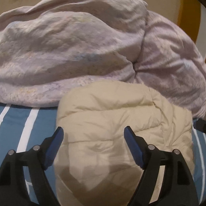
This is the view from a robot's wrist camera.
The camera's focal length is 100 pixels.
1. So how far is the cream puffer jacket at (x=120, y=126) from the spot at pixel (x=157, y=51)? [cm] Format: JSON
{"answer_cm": 23.0}
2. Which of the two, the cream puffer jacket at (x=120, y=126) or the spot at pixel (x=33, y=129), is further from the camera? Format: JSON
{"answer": "spot at pixel (x=33, y=129)"}
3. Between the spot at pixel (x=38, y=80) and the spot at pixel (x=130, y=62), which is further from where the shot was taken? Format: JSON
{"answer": "spot at pixel (x=130, y=62)"}
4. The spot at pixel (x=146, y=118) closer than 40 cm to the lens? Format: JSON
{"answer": true}
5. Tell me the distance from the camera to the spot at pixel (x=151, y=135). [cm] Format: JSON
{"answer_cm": 14.1}
